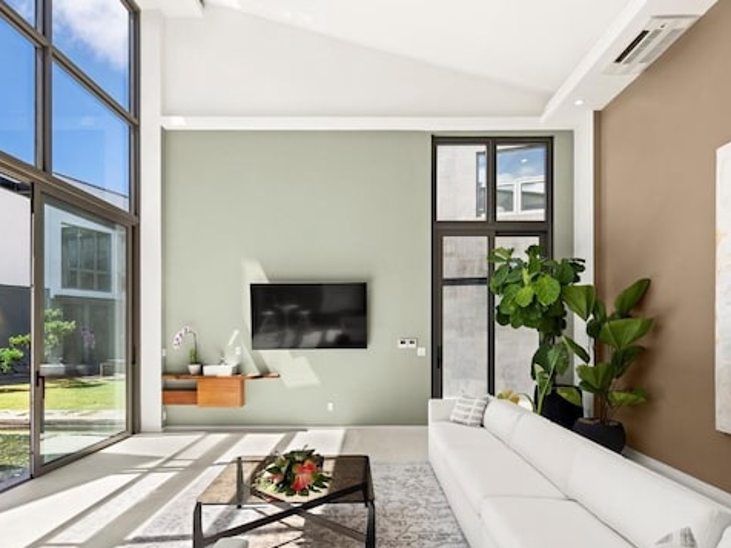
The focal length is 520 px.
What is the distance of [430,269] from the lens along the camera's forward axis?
6259mm

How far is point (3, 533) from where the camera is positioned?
3042 mm

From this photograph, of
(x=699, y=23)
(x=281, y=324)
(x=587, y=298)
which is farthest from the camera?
(x=281, y=324)

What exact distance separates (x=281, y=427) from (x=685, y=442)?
13.1ft

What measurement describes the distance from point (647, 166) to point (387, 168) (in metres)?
2.72

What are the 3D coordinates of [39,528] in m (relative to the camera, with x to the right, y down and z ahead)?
(-2.01, 1.57, 3.13)

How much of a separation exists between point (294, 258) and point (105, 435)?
9.00 ft

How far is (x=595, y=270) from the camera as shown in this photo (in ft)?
19.2

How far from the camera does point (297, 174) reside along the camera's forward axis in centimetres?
626

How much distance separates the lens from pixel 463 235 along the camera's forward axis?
20.9 ft

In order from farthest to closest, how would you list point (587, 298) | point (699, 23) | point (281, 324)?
point (281, 324)
point (587, 298)
point (699, 23)

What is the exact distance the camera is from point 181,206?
20.3 ft

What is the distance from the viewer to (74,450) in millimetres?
4650

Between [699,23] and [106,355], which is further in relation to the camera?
[106,355]

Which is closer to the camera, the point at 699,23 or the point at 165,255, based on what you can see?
the point at 699,23

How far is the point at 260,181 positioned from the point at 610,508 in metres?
5.07

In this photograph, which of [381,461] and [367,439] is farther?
[367,439]

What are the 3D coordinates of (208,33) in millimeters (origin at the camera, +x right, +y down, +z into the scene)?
(-1783, -2721, 5964)

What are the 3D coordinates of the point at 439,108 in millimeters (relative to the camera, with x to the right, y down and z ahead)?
(875, -1955, 6281)

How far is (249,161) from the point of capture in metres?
6.26

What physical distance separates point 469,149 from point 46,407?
5187mm

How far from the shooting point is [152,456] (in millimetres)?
4809

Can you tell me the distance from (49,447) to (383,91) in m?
4.97
